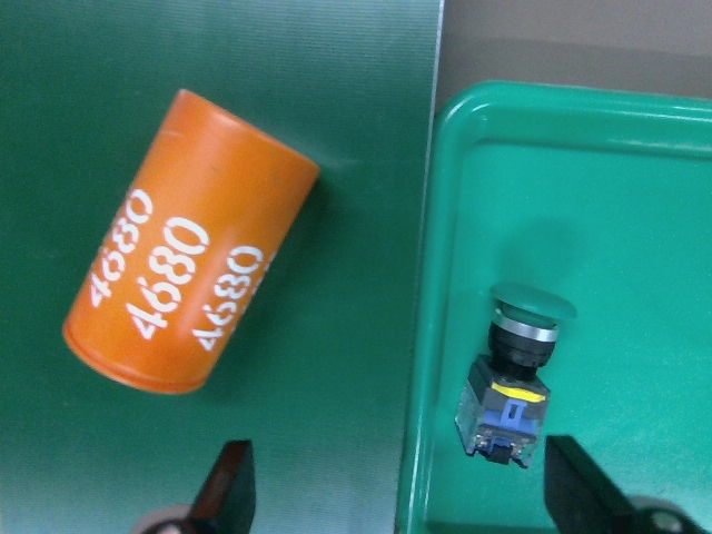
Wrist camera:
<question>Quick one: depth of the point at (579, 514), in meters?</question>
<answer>0.124 m</answer>
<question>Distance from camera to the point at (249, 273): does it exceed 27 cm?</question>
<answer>nope</answer>
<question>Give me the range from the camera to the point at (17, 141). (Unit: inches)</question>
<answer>6.8 in</answer>
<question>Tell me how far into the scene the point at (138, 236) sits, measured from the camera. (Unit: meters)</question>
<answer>0.144 m</answer>
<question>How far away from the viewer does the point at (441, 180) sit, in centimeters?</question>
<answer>22.1 cm</answer>
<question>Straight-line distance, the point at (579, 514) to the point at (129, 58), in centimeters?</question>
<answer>18.7 cm</answer>
